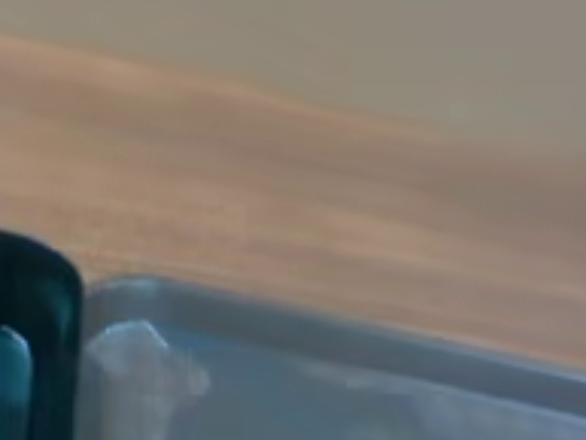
Find the distance between the point at (362, 314) and the camera. Answer in centimetres. Roughly is fine. Reply in plain English.

That's 47 cm.

From where this photo was taken, how far away is the point at (204, 1)? Answer in centimetres. Roughly is fine. Reply in plain English.

I'd say 60 cm.

depth of the point at (235, 86)
Answer in centimetres. Roughly is fine. Reply in plain English.

It's about 64 cm away.

If I'm looking through this camera, how far away is the point at (374, 338)? Answer in centimetres. Roughly is fine. Reply in plain English.

About 44 cm from the camera.

